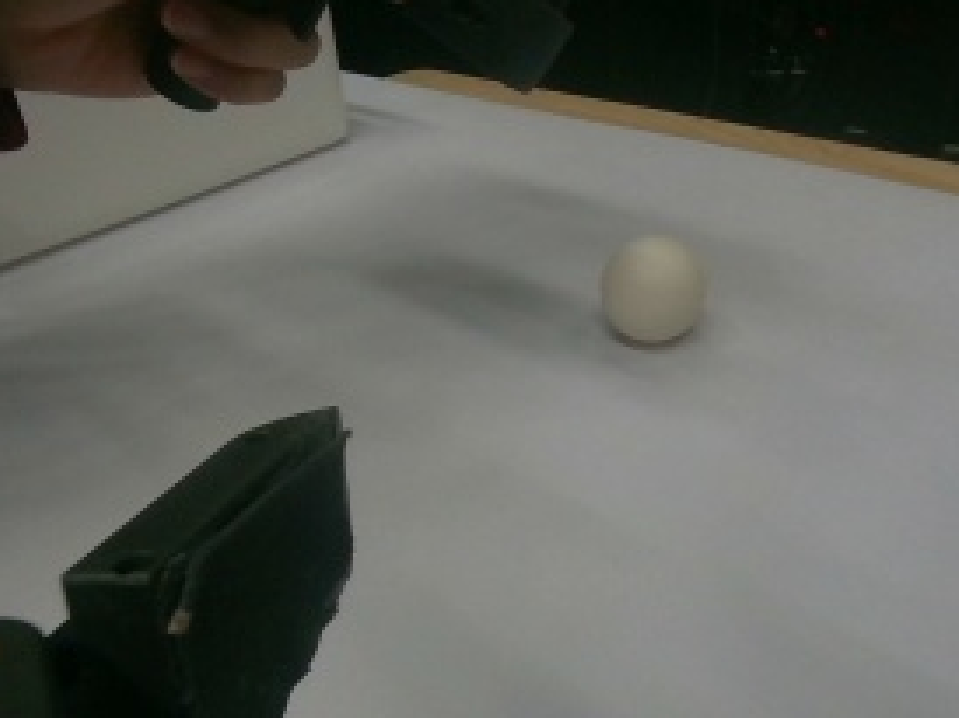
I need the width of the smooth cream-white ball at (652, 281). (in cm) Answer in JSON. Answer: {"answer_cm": 3.7}
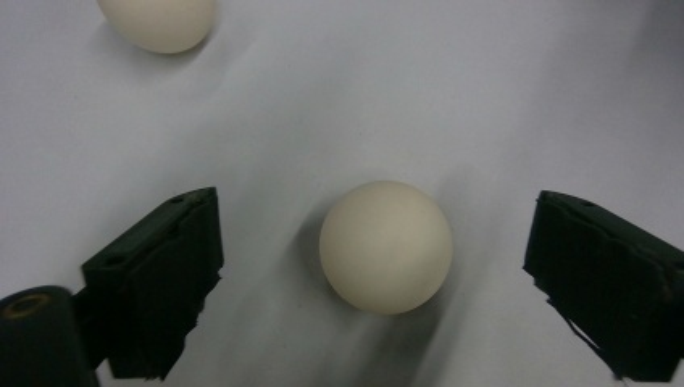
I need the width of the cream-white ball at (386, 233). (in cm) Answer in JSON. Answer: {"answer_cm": 3.8}
